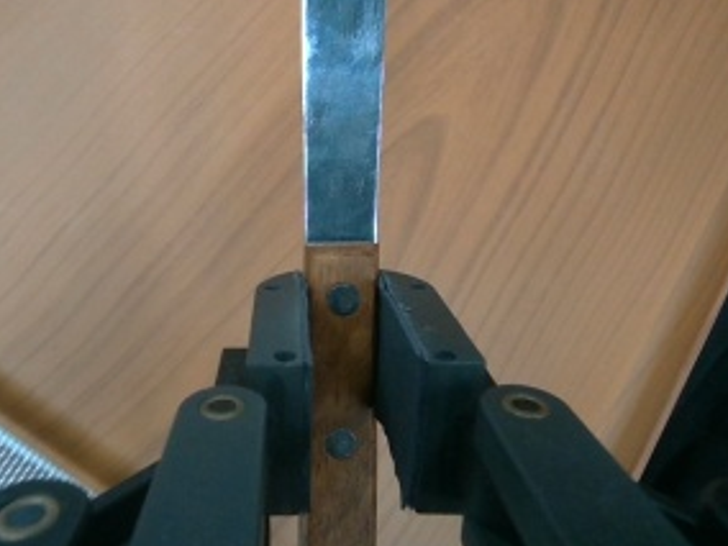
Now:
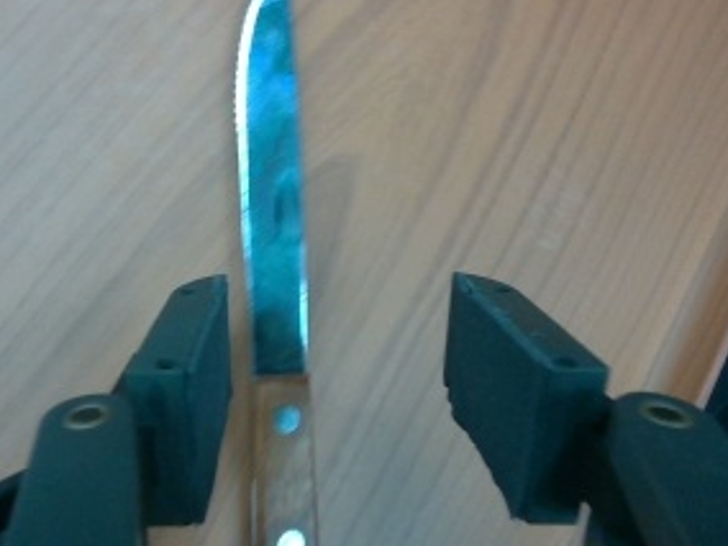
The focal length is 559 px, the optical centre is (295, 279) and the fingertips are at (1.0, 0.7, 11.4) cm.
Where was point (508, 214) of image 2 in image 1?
[560, 170]
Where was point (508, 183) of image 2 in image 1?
[560, 146]
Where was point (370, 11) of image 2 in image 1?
[455, 7]
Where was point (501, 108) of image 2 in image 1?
[555, 87]
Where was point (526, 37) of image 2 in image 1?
[575, 32]
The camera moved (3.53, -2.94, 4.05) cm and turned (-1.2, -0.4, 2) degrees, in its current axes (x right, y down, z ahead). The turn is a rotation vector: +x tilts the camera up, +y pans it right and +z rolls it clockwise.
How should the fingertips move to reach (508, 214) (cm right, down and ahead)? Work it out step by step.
In image 1: (560, 170)
Lens distortion: small
With the camera's turn undone = (560, 170) rotated by (1.2, 0.4, -2) degrees = (562, 148)
Shift in y = 148 - 214 = -66 px
Pixels from centre = 148 - 279 = -131 px
Depth = (focal length * move down - pixels from centre * move ahead) / shift = (559 * (-2.94) - (-131) * 4.05) / (-66) = (-1643.46 - (-530.55)) / (-66) = -1112.91 / (-66) = 16.9 cm
Right of the camera = (x - centre x) * depth / focal length = (508 - 295) * 16.9 / 559 = 6.4 cm
Down from the camera = (y - centre y) * depth / focal length = (214 - 279) * 16.9 / 559 = -2.0 cm
From the fingertips = (right, down, depth) - fingertips = (6.4, -2.0, 16.9) - (1.0, 0.7, 11.4) = (5.4, -2.7, 5.5) cm
Would the fingertips close on that exact spot? no
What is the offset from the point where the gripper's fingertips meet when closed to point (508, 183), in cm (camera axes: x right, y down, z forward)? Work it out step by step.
In image 1: (560, 146)
Lens distortion: small
With the camera's turn undone = (560, 146) rotated by (1.2, 0.4, -2) degrees = (561, 124)
Shift in y = 124 - 183 = -59 px
Pixels from centre = 124 - 279 = -155 px
Depth = (focal length * move down - pixels from centre * move ahead) / shift = (559 * (-2.94) - (-155) * 4.05) / (-59) = (-1643.46 - (-627.75)) / (-59) = -1015.71 / (-59) = 17.2 cm
Right of the camera = (x - centre x) * depth / focal length = (508 - 295) * 17.2 / 559 = 6.6 cm
Down from the camera = (y - centre y) * depth / focal length = (183 - 279) * 17.2 / 559 = -3.0 cm
From the fingertips = (right, down, depth) - fingertips = (6.6, -3.0, 17.2) - (1.0, 0.7, 11.4) = (5.6, -3.7, 5.8) cm
Would the fingertips close on that exact spot? no
